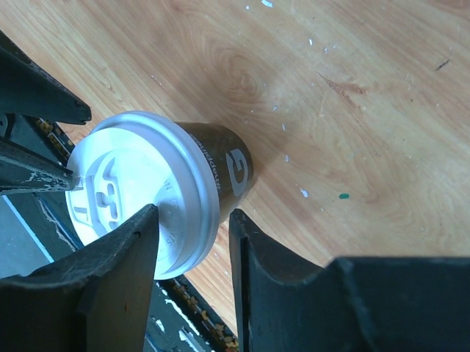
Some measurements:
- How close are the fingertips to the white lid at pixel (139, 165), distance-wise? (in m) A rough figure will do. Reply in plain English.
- The fingertips are 0.03 m from the white lid.
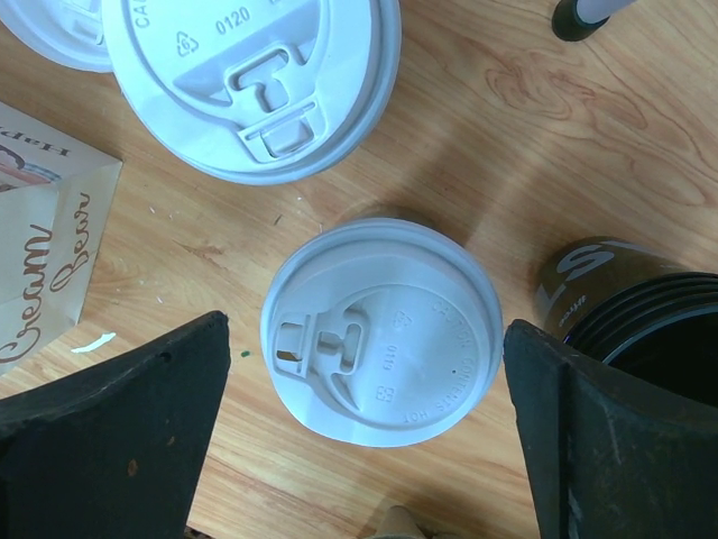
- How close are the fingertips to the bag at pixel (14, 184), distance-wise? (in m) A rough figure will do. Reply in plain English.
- The fingertips are 0.15 m from the bag.
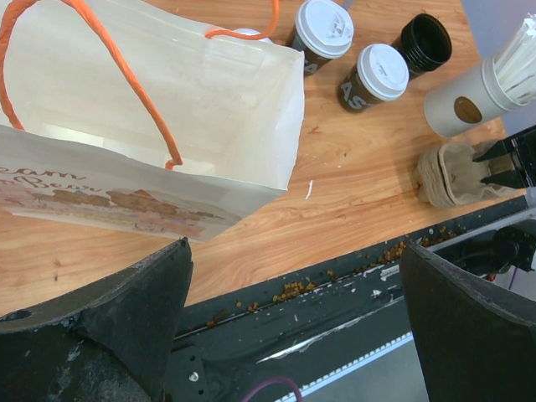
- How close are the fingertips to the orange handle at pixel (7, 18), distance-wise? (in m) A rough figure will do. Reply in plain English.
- The fingertips are 0.14 m from the orange handle at pixel (7, 18).
